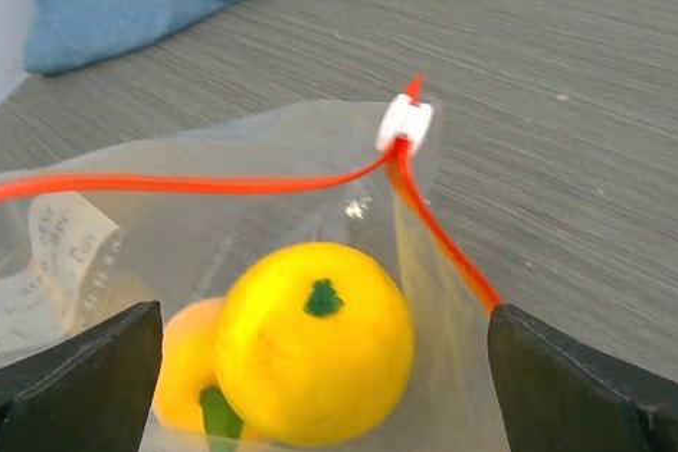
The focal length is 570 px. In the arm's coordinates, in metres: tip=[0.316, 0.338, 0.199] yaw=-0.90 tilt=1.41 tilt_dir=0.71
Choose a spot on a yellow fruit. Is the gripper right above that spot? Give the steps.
Yellow fruit: pixel (314, 339)
Where the gripper would land: (381, 397)
Error right in the image ≈ -0.021 m
Error up in the image ≈ 0.018 m
Image right, in the arm's axes = (cos(yaw), sin(yaw)) = (cos(-0.90), sin(-0.90)) = (0.622, -0.783)
Image up, in the arm's axes = (-sin(yaw), cos(yaw)) = (0.783, 0.622)
Move = error right · image right + error up · image up = -0.021 · (0.622, -0.783) + 0.018 · (0.783, 0.622) = (0.001, 0.028) m
Target = tip + move = (0.316, 0.338) + (0.001, 0.028) = (0.317, 0.366) m
Length of the move = √(0.001² + 0.028²) = 0.028 m
Lined up (within 0.02 m)? 0.028 ≥ 0.02, so no
